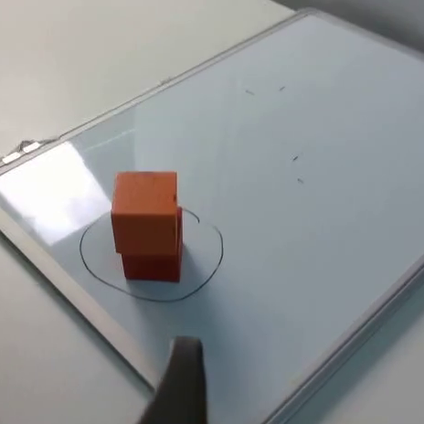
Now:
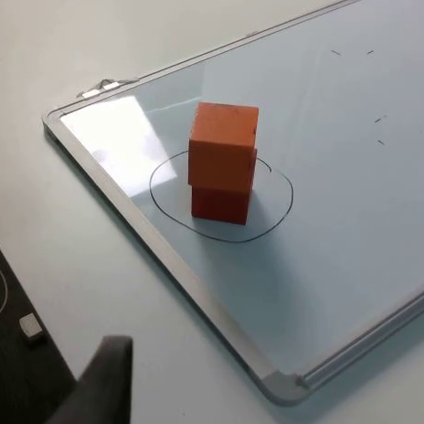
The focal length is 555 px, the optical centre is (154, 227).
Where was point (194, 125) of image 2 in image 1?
[115, 197]
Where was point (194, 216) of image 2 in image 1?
[128, 279]
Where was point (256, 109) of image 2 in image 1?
[174, 173]
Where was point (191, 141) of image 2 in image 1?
[113, 214]
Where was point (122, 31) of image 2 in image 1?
[40, 85]
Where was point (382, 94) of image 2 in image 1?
[297, 130]
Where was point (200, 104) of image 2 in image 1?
[118, 175]
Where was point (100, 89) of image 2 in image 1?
[21, 151]
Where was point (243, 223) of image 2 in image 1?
[177, 280]
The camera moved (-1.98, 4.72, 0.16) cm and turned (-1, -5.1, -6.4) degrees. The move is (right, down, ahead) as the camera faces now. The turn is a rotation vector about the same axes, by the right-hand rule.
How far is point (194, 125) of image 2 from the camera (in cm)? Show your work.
Match in image 1: (115, 197)
Lens distortion: small
Corrected for the turn = (115, 197) rotated by (1, 5.1, 6.4) degrees = (168, 186)
Parallax in y = 186 - 125 = 61 px
Pixels from centre = 186 - 227 = -41 px
Depth = (focal length * move down - pixels from centre * move ahead) / parallax = (555 * 4.72 - (-41) * 0.16) / 61 = (2619.6 - (-6.56)) / 61 = 2626.16 / 61 = 43.1 cm
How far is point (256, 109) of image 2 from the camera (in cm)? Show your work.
Match in image 1: (174, 173)
Lens distortion: small
Corrected for the turn = (174, 173) rotated by (1, 5.1, 6.4) degrees = (230, 168)
Parallax in y = 168 - 109 = 59 px
Pixels from centre = 168 - 227 = -59 px
Depth = (focal length * move down - pixels from centre * move ahead) / parallax = (555 * 4.72 - (-59) * 0.16) / 59 = (2619.6 - (-9.44)) / 59 = 2629.04 / 59 = 44.6 cm
